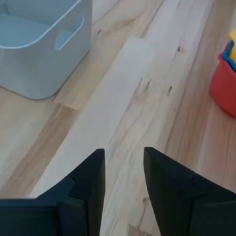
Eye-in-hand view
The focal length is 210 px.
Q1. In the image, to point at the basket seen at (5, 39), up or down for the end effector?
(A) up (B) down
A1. (A)

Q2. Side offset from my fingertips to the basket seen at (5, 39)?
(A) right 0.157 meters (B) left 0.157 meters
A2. (B)

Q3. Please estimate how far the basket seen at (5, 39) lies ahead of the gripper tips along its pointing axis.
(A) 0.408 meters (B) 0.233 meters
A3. (B)

